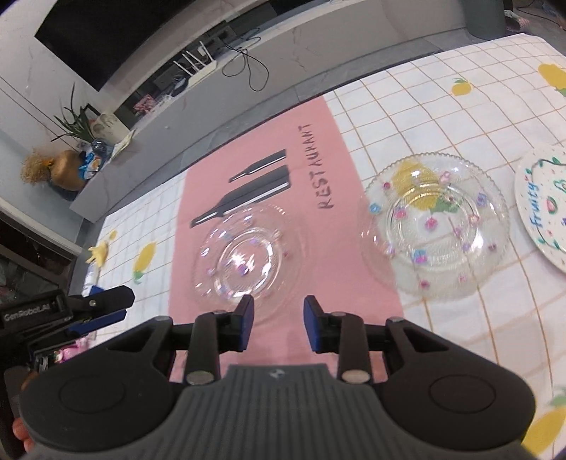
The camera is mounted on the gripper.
**Question:** So how far is the spot at (x=484, y=247) from the spot at (x=80, y=288)?
A. 2.261 m
B. 4.512 m
C. 9.004 m
**Answer:** A.

**Question:** how far away is the chequered lemon cloth @ (x=425, y=105) from the camera in this shot
A. 0.270 m
B. 1.330 m
C. 0.459 m
D. 0.782 m
**Answer:** A.

**Question:** How far is the spot at (x=472, y=88) from the chequered lemon cloth @ (x=425, y=105)?
A. 0.027 m
B. 0.085 m
C. 0.152 m
D. 0.048 m
**Answer:** B.

**Question:** Is it the spot at (x=133, y=69) or the spot at (x=447, y=208) that's closer to the camera?
A. the spot at (x=133, y=69)
B. the spot at (x=447, y=208)
**Answer:** B.

**Question:** Depth of the spot at (x=85, y=188) from the viewer?
A. 1.596 m
B. 0.832 m
**Answer:** A.

**Question:** please estimate depth for the spot at (x=472, y=88)
A. 0.240 m
B. 0.512 m
**Answer:** A.

